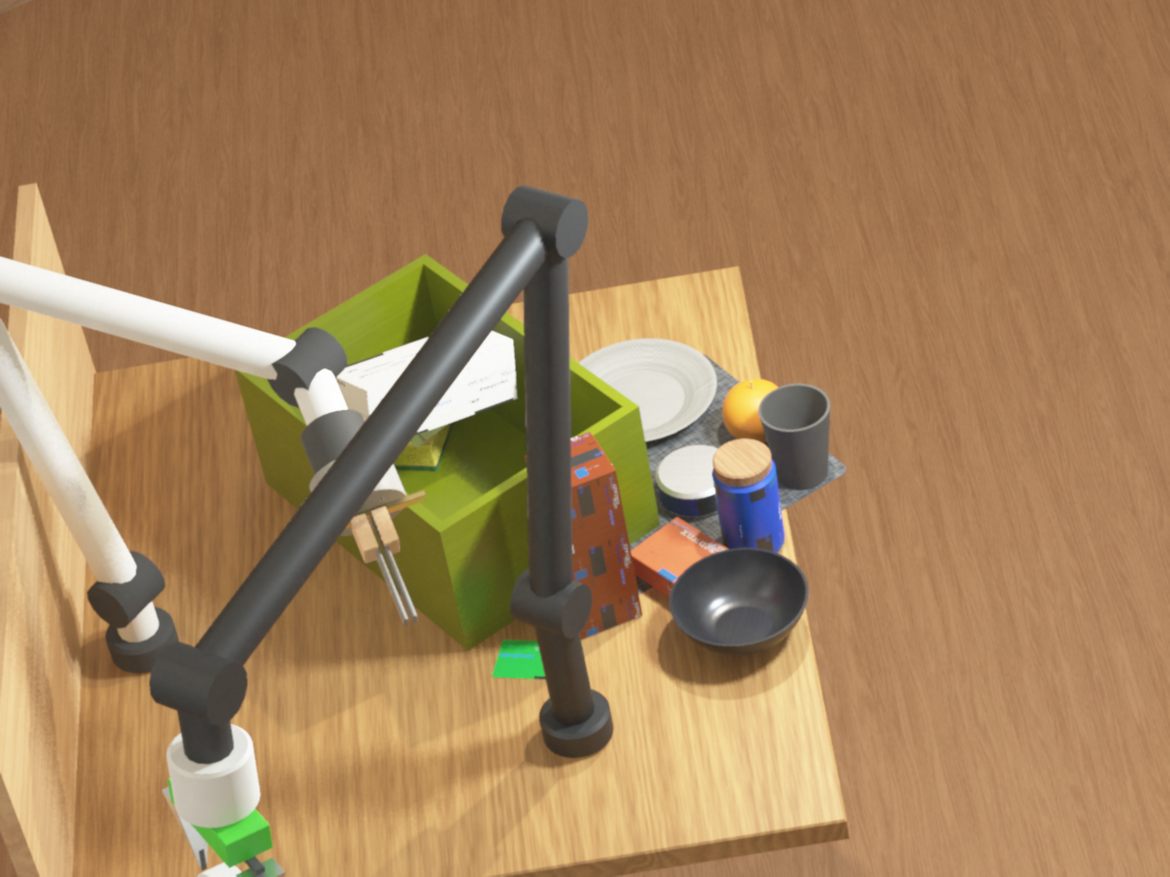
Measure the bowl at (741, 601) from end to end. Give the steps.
Real span: about 14.1 cm
Opposite edges: (669, 601), (806, 601)
Apparent span = 806 - 669 = 137 px
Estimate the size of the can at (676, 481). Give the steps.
Real span: about 6.0 cm
Opposite edges: (656, 481), (712, 481)
Apparent span = 712 - 656 = 56 px
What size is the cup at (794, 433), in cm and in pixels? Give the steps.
Real span: about 11.3 cm
Opposite edges: (794, 384), (794, 489)
Apparent span = 489 - 384 = 105 px
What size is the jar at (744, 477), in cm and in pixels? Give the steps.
Real span: about 11.4 cm
Opposite edges: (739, 439), (754, 546)
Apparent span = sqrt((754 - 739)^2 + (546 - 439)^2) = 108 px
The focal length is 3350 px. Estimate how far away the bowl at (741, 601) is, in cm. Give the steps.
Depth = focal length * real span / apparent span = 3350 * 14.1 / 137 = 344.8 cm
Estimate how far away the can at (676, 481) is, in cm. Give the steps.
Depth = focal length * real span / apparent span = 3350 * 6.0 / 56 = 358.9 cm
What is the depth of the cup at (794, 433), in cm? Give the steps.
Depth = focal length * real span / apparent span = 3350 * 11.3 / 105 = 360.5 cm
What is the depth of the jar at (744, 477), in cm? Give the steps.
Depth = focal length * real span / apparent span = 3350 * 11.4 / 108 = 353.6 cm
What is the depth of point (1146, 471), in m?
4.569
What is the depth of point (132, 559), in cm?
347.6
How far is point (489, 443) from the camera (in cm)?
372.0
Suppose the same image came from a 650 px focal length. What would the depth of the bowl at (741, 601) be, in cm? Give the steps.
Depth = focal length * real span / apparent span = 650 * 14.1 / 137 = 66.9 cm
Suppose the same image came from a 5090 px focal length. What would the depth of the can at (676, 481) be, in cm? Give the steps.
Depth = focal length * real span / apparent span = 5090 * 6.0 / 56 = 545.4 cm
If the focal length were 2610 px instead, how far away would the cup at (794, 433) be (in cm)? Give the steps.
Depth = focal length * real span / apparent span = 2610 * 11.3 / 105 = 280.9 cm
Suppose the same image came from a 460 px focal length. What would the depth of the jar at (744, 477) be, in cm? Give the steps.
Depth = focal length * real span / apparent span = 460 * 11.4 / 108 = 48.6 cm
